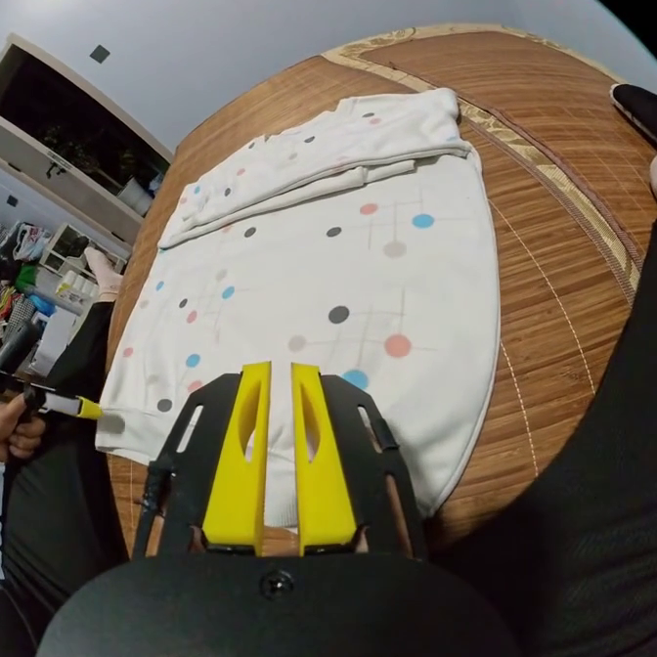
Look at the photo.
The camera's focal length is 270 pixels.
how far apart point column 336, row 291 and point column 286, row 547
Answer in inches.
9.4
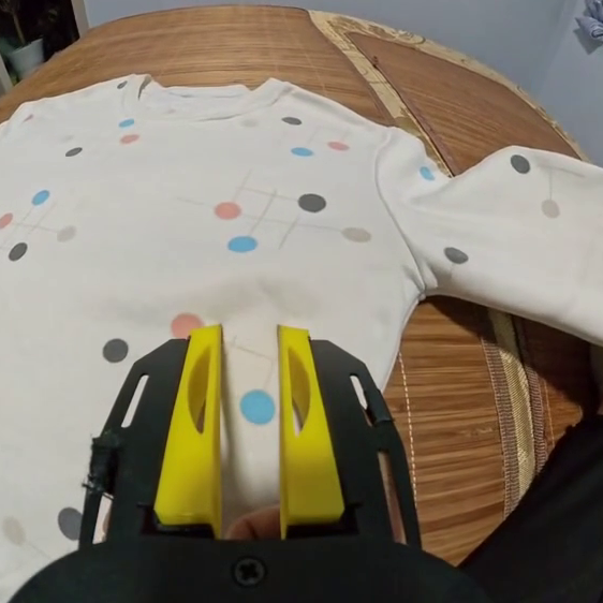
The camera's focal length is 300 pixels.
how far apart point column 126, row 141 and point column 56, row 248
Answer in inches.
6.1
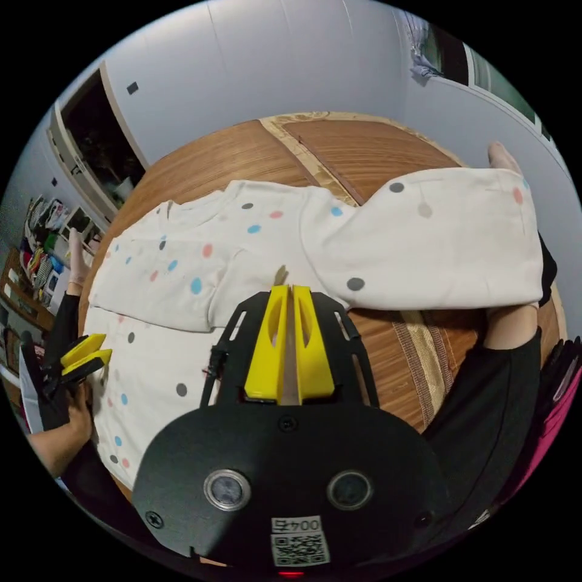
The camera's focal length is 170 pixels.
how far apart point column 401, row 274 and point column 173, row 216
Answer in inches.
18.0
